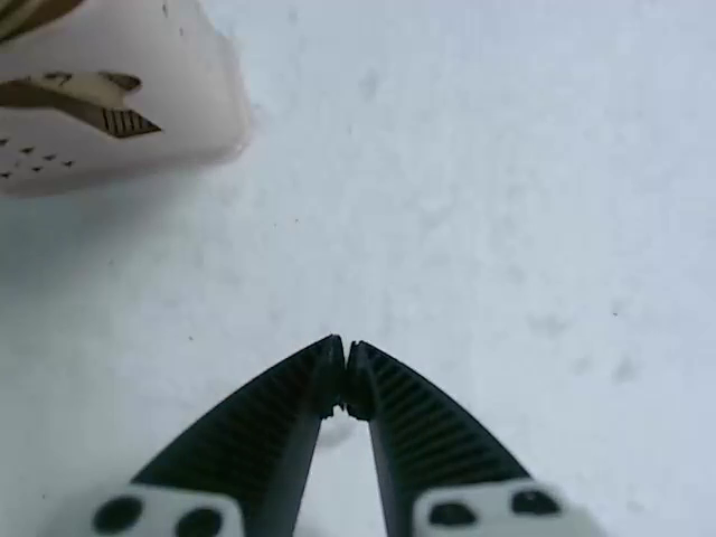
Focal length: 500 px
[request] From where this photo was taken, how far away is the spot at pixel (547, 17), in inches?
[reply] 10.9
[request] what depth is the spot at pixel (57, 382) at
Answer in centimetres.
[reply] 27.5
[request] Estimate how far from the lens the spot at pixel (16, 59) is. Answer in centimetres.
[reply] 14.2
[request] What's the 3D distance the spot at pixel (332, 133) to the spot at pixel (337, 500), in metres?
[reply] 0.200
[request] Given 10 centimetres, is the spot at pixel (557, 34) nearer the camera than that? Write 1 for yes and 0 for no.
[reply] 0
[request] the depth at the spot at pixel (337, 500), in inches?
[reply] 10.8
